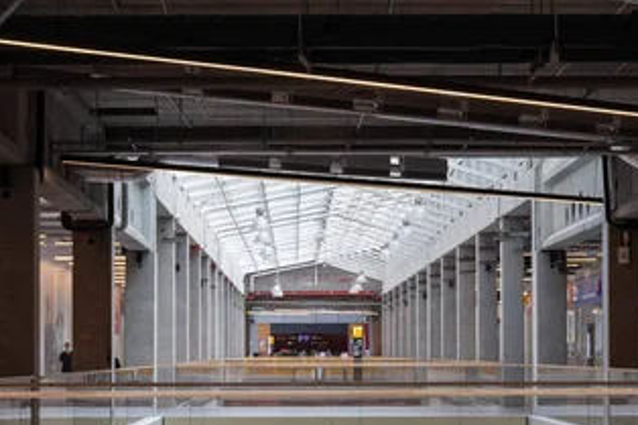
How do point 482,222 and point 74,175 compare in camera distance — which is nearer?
point 74,175

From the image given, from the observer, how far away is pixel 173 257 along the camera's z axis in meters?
39.2

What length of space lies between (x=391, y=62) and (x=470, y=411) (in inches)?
187

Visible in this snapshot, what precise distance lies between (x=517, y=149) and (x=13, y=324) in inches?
325

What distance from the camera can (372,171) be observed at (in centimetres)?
2947

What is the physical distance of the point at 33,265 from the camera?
19.9 metres

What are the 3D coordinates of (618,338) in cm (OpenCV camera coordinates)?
(574, 241, 2876)

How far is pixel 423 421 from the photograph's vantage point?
12914 mm

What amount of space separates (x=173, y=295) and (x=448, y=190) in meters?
19.1

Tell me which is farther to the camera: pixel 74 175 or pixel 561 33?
pixel 74 175

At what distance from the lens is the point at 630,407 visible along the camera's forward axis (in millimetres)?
15128

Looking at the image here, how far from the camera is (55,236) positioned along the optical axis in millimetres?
41206

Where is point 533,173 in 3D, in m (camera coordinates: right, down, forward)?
(4.99, -0.90, 35.18)

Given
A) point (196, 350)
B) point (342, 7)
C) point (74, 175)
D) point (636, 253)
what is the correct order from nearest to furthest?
point (342, 7) → point (74, 175) → point (636, 253) → point (196, 350)

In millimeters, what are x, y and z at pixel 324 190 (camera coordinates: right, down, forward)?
(177, -753, 51384)

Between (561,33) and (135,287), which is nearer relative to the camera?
(561,33)

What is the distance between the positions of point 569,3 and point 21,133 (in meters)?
7.36

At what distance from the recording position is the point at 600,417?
15463 mm

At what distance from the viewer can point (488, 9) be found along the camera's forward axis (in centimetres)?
1828

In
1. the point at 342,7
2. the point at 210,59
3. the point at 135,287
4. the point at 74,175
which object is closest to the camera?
the point at 210,59

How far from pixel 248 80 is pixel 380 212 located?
43.0m

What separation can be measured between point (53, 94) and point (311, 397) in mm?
9397

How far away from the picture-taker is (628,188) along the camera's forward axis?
28.3 meters
